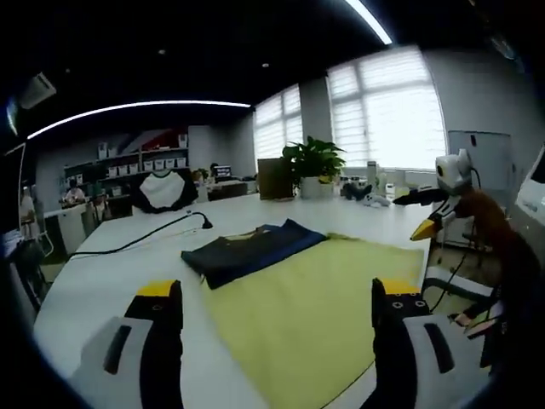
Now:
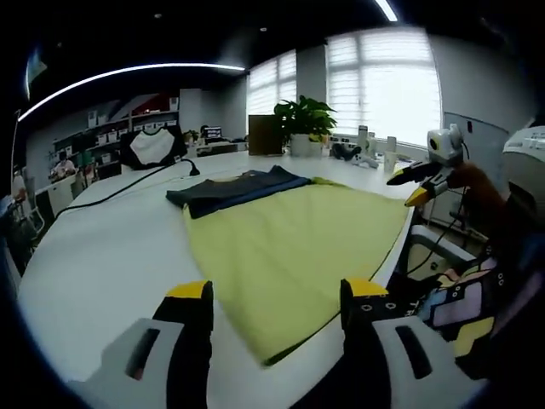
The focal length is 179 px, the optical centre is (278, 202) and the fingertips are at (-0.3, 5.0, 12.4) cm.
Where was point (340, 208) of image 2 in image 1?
[355, 270]
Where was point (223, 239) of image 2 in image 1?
[244, 316]
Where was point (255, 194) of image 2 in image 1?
[271, 259]
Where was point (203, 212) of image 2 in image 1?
[221, 282]
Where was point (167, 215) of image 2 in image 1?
[183, 278]
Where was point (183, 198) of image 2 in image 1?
[200, 265]
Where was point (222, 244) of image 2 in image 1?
[244, 322]
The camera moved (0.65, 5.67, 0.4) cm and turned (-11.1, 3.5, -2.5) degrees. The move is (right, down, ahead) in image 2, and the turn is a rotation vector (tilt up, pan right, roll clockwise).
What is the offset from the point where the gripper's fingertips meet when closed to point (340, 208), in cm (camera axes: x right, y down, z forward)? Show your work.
Match in image 1: (355, 270)
Lens distortion: too large to triangulate
Depth ≈ 29.8 cm
Right of the camera ≈ 10.6 cm
Down from the camera ≈ 1.1 cm
Offset = (right, down, depth) - fingertips = (10.6, 1.1, 29.8) - (-0.3, 5.0, 12.4) = (10.9, -3.9, 17.4) cm
Between the fingers? no
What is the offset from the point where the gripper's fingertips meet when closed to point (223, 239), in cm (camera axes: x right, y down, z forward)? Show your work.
Match in image 1: (244, 316)
Lens distortion: too large to triangulate
Depth ≈ 20.7 cm
Right of the camera ≈ -6.7 cm
Down from the camera ≈ 4.6 cm
Offset = (right, down, depth) - fingertips = (-6.7, 4.6, 20.7) - (-0.3, 5.0, 12.4) = (-6.4, -0.4, 8.3) cm
Between the fingers? no
